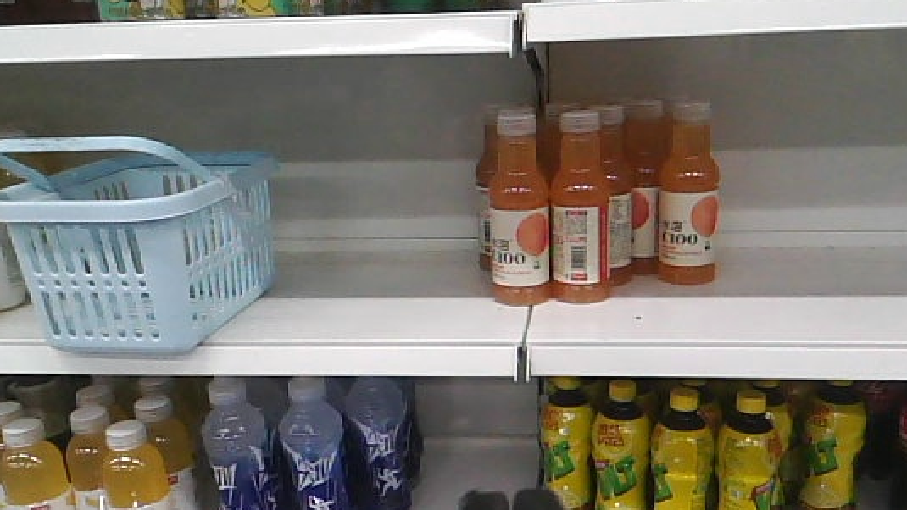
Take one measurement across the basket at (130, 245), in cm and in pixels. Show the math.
Actual size ~ 26.5 cm
Endpoints: (13, 241), (272, 250)
Apparent size = sqrt((272 - 13)**2 + (250 - 241)**2) = 259 px
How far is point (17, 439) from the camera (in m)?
0.92
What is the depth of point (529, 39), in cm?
69.0
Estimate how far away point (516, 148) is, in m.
0.86
